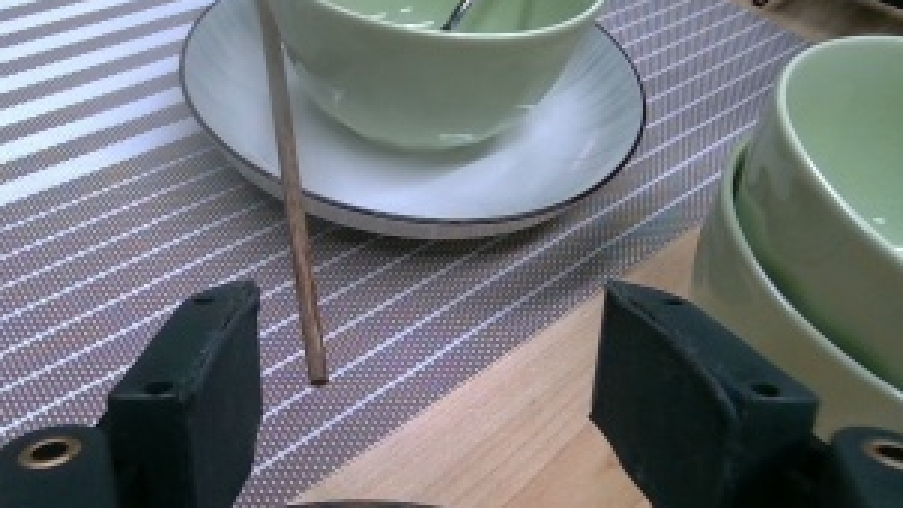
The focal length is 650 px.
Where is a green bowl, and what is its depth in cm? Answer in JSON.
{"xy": [432, 91], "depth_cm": 20.7}
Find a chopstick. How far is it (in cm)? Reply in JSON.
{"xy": [282, 106], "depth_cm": 25.9}
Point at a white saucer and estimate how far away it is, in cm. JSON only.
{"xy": [476, 192], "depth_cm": 24.7}
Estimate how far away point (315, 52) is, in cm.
21.2
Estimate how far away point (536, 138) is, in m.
0.266
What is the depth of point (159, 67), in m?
0.294
